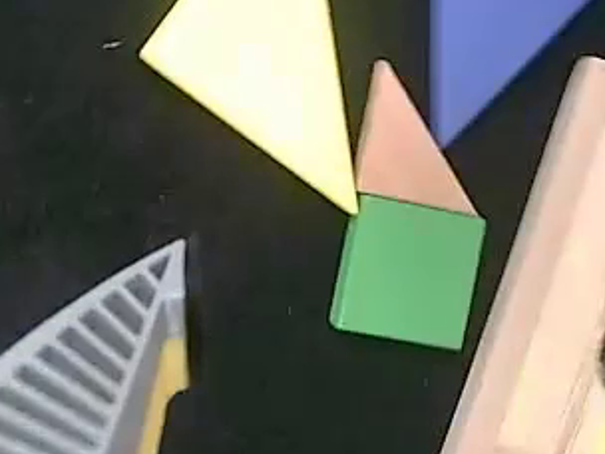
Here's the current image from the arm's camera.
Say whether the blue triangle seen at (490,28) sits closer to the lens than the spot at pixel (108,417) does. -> Nope
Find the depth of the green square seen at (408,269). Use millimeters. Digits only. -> 237
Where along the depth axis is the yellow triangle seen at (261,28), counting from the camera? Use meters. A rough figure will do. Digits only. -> 0.23
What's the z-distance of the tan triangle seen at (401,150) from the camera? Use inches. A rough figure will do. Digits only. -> 9
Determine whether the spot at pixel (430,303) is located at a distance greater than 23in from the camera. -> Nope
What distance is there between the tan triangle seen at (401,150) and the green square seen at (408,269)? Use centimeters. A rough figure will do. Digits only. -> 3
